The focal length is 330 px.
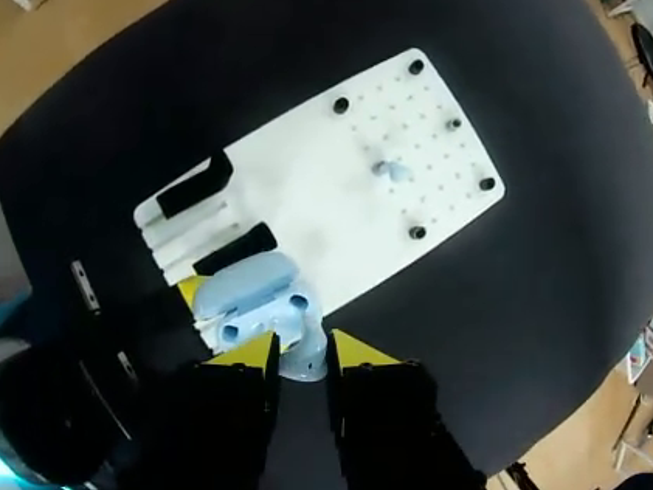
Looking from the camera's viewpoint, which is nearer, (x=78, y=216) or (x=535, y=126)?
(x=78, y=216)

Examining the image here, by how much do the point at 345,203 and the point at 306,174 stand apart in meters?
0.039

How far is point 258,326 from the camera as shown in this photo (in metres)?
0.135

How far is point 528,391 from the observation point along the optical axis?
0.961 feet

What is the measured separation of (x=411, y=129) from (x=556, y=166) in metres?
0.170

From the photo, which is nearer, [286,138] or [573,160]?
[286,138]

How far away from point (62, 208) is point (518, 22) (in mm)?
533

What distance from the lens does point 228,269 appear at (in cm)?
12.8

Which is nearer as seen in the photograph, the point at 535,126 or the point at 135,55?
the point at 135,55

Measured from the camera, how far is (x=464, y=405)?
288 mm

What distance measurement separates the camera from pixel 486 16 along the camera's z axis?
0.857 ft

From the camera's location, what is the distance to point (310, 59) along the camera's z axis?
255 mm

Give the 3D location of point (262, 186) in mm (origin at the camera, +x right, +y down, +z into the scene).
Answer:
(-50, -46, 255)

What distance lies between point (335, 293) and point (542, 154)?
0.815ft

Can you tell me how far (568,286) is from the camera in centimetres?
28.6

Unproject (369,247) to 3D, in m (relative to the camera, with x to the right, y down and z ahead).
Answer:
(0.035, 0.002, 0.264)

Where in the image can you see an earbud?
(301, 358)

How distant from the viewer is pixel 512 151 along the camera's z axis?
271 millimetres
